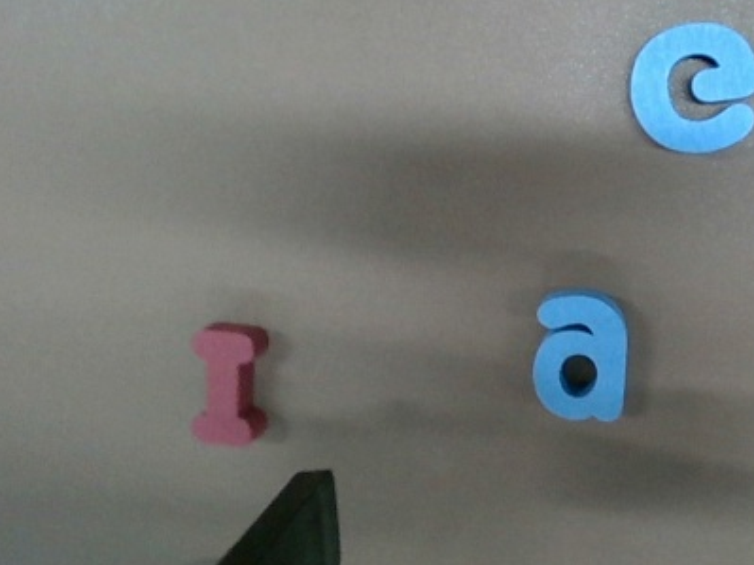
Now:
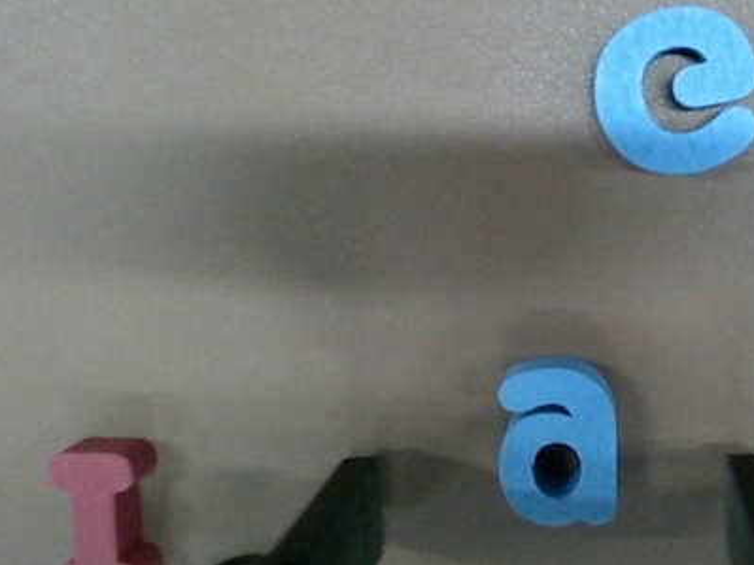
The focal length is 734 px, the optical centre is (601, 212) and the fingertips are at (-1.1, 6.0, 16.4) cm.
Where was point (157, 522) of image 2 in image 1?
[264, 393]
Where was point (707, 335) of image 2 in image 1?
[705, 283]
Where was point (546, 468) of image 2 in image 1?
[570, 373]
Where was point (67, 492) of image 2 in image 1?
[203, 359]
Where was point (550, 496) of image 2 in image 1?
[571, 395]
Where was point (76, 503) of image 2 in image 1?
[210, 369]
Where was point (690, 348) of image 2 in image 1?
[690, 292]
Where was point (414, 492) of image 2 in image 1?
[467, 381]
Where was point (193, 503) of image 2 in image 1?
[293, 380]
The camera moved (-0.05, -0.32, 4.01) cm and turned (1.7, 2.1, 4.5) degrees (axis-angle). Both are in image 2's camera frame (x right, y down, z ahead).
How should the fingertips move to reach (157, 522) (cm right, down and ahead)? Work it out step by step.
In image 1: (264, 393)
Lens distortion: small
With the camera's turn undone = (264, 393) rotated by (-1.7, -2.1, -4.5) degrees = (244, 447)
Disparity in x = 244 − 157 = 87 px
Pixels from centre = 244 − 601 = -357 px
Depth = (focal length × move right − pixels from centre × move ahead) ÷ disparity = (734 × (-0.05) − (-357) × 4.01) ÷ 87 = (-36.7 − (-1431.57)) ÷ 87 = 1394.87 ÷ 87 = 16.0 cm
Right of the camera = (x − centre x) × depth ÷ focal length = (157 − 601) × 16.0 ÷ 734 = -9.7 cm
Down from the camera = (y − centre y) × depth ÷ focal length = (522 − 212) × 16.0 ÷ 734 = 6.8 cm
From the fingertips = (right, down, depth) − fingertips = (-9.7, 6.8, 16.0) − (-1.1, 6.0, 16.4) = (-8.6, 0.8, -0.4) cm
Between the fingers? no
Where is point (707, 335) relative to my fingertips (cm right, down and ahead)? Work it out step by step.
In image 1: (705, 283)
Lens distortion: small
With the camera's turn undone = (705, 283) rotated by (-1.7, -2.1, -4.5) degrees = (684, 297)
Disparity in y = 297 − 335 = -38 px
Pixels from centre = 297 − 212 = 85 px
Depth = (focal length × move down − pixels from centre × move ahead) ÷ disparity = (734 × (-0.32) − 85 × 4.01) ÷ (-38) = (-234.88 − 340.85) ÷ (-38) = -575.73 ÷ (-38) = 15.2 cm
Right of the camera = (x − centre x) × depth ÷ focal length = (707 − 601) × 15.2 ÷ 734 = 2.2 cm
Down from the camera = (y − centre y) × depth ÷ focal length = (335 − 212) × 15.2 ÷ 734 = 2.5 cm
From the fingertips = (right, down, depth) − fingertips = (2.2, 2.5, 15.2) − (-1.1, 6.0, 16.4) = (3.3, -3.5, -1.2) cm
Between the fingers? no
